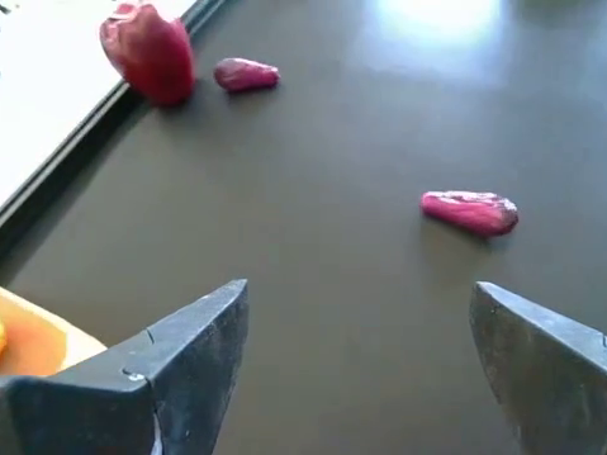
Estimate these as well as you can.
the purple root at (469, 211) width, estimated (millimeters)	25
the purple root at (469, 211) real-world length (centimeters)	6
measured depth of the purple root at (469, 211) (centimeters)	25
